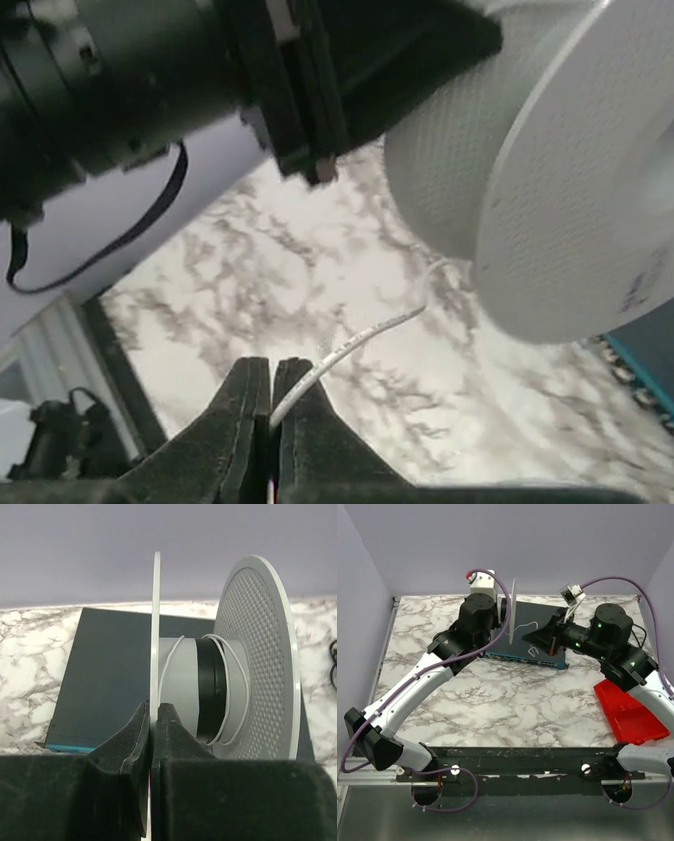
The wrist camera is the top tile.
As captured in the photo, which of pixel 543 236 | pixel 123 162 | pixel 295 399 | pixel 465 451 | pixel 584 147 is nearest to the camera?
pixel 295 399

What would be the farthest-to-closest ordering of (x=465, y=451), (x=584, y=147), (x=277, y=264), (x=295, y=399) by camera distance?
(x=277, y=264)
(x=465, y=451)
(x=584, y=147)
(x=295, y=399)

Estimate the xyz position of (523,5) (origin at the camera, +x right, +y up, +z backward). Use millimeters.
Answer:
(70, 92, -246)

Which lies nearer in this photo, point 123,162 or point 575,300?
point 123,162

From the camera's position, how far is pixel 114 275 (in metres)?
0.798

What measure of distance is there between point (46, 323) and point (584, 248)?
712 millimetres

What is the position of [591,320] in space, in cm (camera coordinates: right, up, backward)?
(11.5, -3.2, -29.2)

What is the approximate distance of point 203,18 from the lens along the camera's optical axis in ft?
0.568

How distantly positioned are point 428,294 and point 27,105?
481 mm

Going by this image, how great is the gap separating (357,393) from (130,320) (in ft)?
1.013

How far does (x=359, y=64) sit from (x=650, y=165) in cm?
12.2

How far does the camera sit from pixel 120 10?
16.9 cm

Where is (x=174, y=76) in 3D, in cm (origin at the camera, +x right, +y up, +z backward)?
(-4.5, 4.8, -17.6)

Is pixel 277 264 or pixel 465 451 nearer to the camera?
pixel 465 451

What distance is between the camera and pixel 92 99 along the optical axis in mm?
170

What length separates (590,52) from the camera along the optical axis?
18.8cm

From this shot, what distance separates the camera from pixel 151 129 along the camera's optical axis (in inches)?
7.27

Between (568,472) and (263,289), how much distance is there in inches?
13.82

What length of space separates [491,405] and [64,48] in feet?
1.474

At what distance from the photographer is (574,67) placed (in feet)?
0.621

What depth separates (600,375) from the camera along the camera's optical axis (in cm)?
50.9

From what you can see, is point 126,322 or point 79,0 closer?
point 79,0

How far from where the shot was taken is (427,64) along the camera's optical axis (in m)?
0.230
